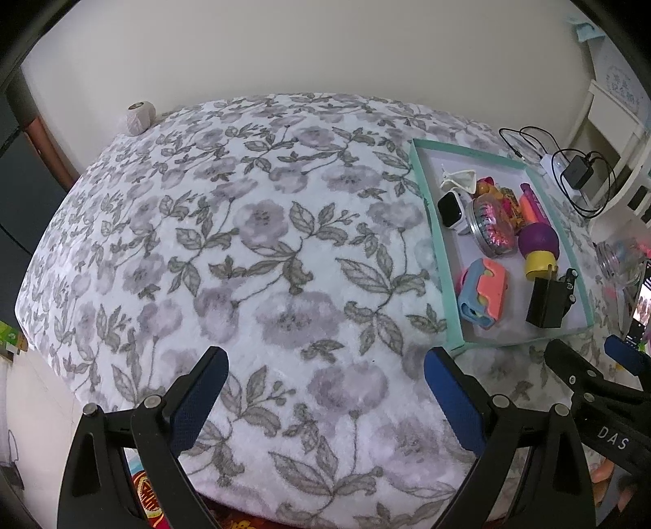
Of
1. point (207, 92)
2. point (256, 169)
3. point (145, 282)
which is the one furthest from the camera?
point (207, 92)

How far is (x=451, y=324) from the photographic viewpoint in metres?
0.207

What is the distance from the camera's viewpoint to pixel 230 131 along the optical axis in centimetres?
39.5

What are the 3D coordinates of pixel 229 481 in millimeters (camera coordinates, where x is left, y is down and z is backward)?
(86, 182, -159)

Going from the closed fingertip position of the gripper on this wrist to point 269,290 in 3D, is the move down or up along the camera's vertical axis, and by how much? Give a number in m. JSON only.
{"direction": "up", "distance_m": 0.024}

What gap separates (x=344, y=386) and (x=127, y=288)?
28.9cm

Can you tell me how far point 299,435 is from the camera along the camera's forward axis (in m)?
0.183

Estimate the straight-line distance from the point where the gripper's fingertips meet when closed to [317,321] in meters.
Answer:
0.099

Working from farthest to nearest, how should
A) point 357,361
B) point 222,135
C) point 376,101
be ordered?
point 376,101, point 222,135, point 357,361

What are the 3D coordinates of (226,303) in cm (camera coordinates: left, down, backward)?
(10.0, 2.4, -24.0)

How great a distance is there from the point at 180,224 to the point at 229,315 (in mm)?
160

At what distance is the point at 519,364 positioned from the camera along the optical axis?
0.638ft

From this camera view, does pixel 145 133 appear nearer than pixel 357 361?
No

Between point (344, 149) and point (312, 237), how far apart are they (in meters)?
0.173

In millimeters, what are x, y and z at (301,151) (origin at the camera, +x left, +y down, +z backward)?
(36, -196, -346)

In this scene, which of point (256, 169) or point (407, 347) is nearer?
point (407, 347)

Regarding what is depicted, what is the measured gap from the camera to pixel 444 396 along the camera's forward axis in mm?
89

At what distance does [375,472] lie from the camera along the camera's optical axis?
0.164 metres

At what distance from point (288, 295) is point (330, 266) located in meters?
0.051

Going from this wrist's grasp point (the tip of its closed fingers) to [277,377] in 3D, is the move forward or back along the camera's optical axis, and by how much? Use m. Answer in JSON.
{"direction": "forward", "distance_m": 0.076}

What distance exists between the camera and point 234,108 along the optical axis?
449 millimetres

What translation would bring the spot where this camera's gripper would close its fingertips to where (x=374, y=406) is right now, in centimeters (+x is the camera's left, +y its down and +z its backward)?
(-4.2, 7.3, -6.1)

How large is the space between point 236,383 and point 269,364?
0.037m

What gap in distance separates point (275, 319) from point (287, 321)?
0.012 metres

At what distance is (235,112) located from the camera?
0.435 metres

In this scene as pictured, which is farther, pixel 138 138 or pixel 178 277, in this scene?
pixel 138 138

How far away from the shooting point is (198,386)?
0.080 meters
